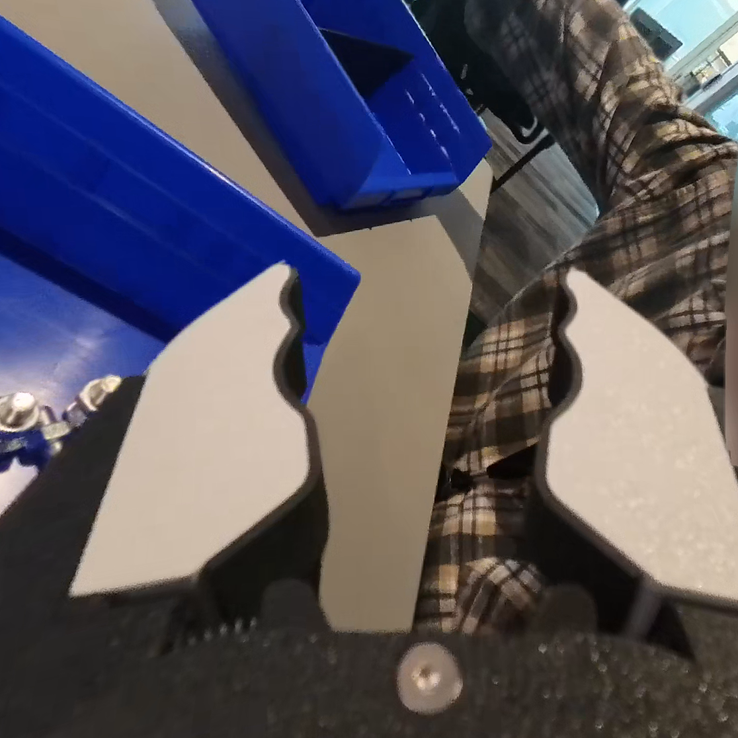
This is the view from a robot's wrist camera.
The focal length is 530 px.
Determine the distance from the surface at x=711, y=31 to the surface at x=708, y=202. I need it in cm. 544.7
Tell me how far into the scene the surface at x=711, y=31 sits, measured from the camera. I need it in cm. 407.9
How far from the camera would you say the surface at x=446, y=53 is? I need it in cm. 203.8
Depth-wise, which is further back, the surface at x=344, y=537 or the surface at x=404, y=293? surface at x=404, y=293
If I'm looking through this camera, how far away is the surface at x=92, y=514? I need it in cm. 7.5
